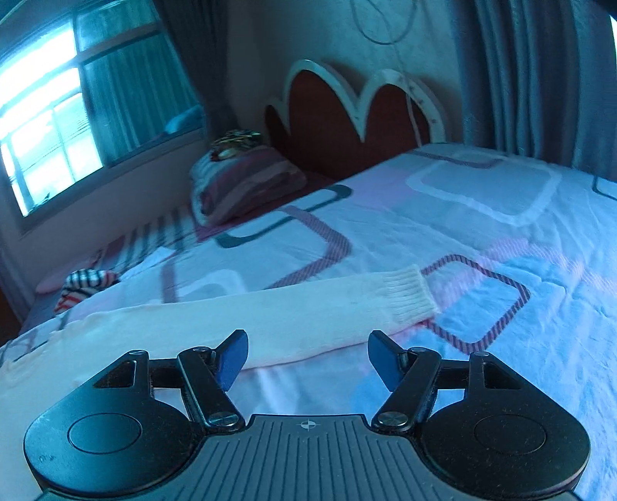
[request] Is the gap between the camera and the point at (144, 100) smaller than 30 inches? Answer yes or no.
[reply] No.
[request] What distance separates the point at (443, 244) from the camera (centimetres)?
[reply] 30.5 centimetres.
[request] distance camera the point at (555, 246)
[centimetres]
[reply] 23.9 centimetres.
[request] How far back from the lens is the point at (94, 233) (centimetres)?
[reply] 152.4 centimetres.
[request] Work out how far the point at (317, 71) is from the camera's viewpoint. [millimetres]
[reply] 1005 millimetres.
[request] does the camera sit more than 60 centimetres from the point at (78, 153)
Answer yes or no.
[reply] Yes.
